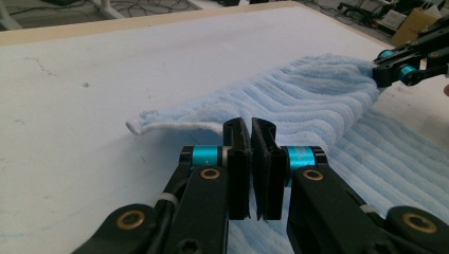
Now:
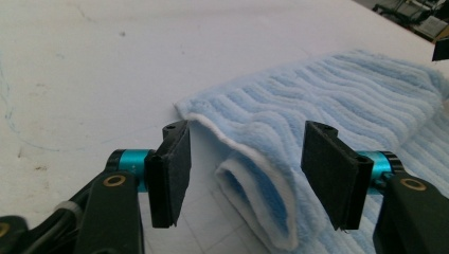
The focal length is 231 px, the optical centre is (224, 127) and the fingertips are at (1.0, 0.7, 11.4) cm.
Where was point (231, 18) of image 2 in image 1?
[196, 49]
